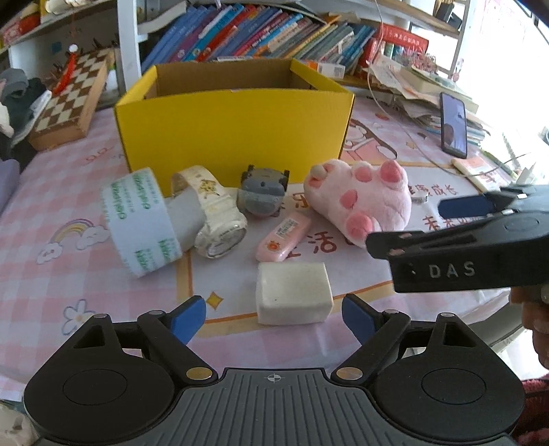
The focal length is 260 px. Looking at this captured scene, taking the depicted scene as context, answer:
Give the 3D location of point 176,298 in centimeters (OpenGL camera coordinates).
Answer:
(-8.2, -5.1, -19.7)

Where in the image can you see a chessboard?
[69,102]

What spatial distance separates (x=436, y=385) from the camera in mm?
48

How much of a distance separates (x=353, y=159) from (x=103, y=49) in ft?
2.158

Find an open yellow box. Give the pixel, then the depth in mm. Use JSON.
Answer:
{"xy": [233, 134], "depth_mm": 237}

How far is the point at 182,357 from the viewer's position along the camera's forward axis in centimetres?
6.6

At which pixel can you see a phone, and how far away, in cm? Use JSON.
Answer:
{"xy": [453, 125], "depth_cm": 44.9}

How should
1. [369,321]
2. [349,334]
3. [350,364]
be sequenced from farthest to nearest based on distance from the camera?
[349,334], [369,321], [350,364]

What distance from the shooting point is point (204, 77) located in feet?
1.153

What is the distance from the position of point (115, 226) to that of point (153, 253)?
35 mm

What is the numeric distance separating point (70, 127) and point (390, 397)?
1.863 feet

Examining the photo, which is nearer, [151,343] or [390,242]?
[151,343]

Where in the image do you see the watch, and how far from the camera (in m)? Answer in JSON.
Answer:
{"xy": [214, 214], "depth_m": 0.186}

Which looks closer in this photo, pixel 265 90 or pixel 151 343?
pixel 151 343

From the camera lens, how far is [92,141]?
0.365m

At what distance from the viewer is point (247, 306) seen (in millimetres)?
199

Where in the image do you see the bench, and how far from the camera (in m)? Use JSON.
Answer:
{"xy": [61, 191], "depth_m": 0.271}

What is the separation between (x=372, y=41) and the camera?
55.8 cm

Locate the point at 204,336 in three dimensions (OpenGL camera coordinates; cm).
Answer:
(-5.4, -7.6, -17.9)

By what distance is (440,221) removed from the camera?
0.295 m

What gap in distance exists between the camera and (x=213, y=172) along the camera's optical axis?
0.266 meters

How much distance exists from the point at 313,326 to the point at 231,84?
0.387 meters
